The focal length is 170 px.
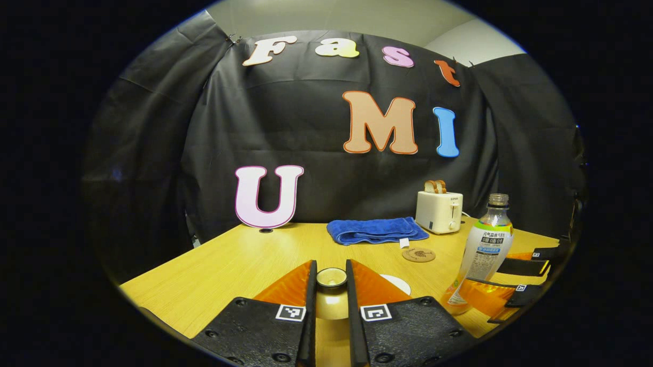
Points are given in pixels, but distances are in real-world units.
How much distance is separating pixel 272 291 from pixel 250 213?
62.5cm

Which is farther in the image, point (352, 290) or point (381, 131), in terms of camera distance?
point (381, 131)

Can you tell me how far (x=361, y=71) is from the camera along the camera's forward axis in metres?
0.68

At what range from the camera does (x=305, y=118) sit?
2.238 feet

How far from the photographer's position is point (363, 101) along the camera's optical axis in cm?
66.8

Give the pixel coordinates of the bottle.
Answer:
(485, 247)

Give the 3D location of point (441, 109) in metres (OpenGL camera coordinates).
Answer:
(0.588, 0.436, -0.659)

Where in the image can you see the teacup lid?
[331,279]

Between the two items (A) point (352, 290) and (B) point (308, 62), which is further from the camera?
(B) point (308, 62)

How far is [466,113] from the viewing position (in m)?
0.65

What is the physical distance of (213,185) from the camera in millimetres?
624

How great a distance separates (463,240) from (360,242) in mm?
353

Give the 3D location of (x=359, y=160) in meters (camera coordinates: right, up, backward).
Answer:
(0.134, 0.109, -0.685)

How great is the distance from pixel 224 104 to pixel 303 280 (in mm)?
882

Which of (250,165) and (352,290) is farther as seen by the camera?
(250,165)

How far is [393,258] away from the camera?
363 millimetres

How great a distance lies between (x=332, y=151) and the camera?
689 millimetres

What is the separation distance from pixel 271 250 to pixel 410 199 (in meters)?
0.60

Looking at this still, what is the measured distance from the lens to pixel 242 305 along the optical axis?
0.06 metres
